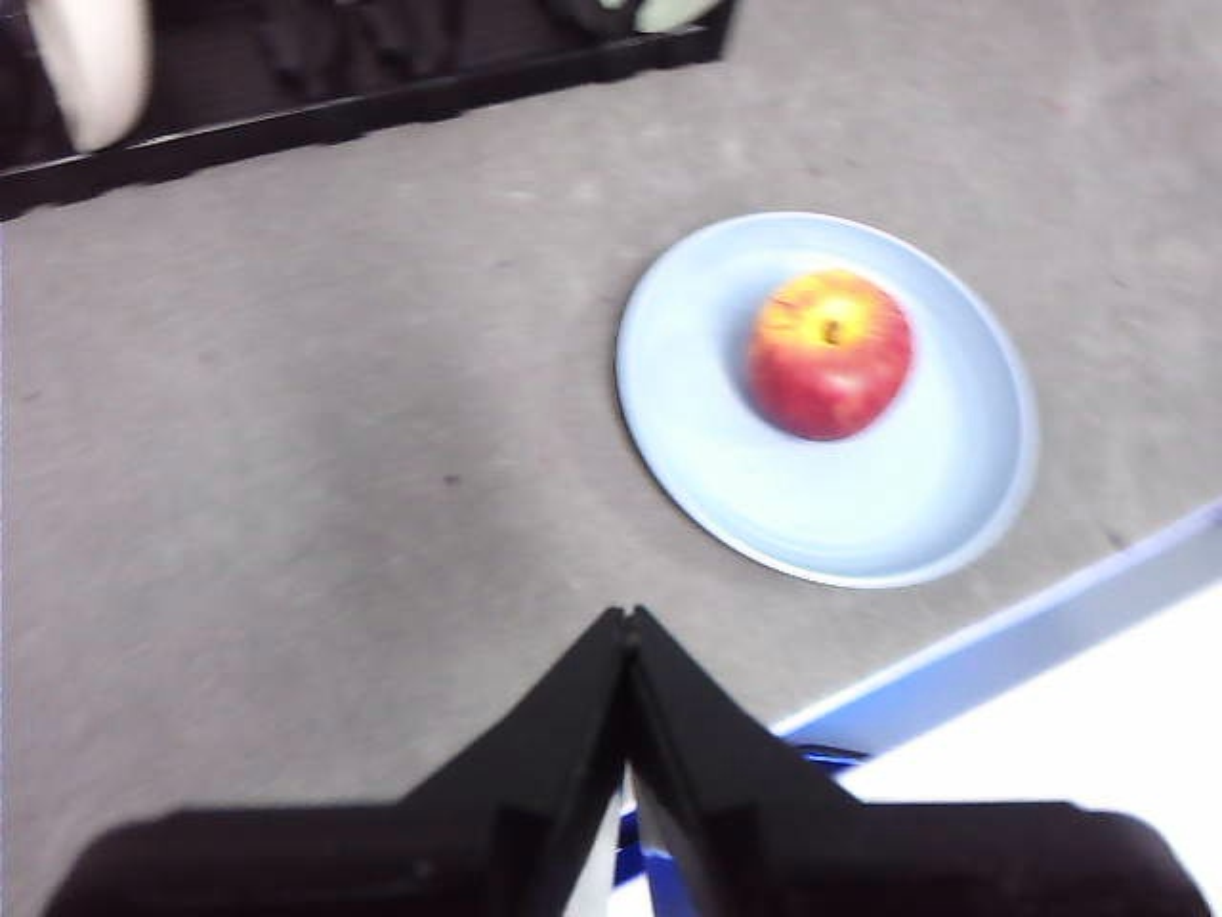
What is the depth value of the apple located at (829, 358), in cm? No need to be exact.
about 38 cm
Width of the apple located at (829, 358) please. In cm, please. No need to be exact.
about 7 cm
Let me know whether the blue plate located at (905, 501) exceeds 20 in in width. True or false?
false
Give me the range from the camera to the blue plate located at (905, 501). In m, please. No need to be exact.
about 0.41 m
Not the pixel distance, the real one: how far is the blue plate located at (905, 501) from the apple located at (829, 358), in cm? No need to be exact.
about 8 cm
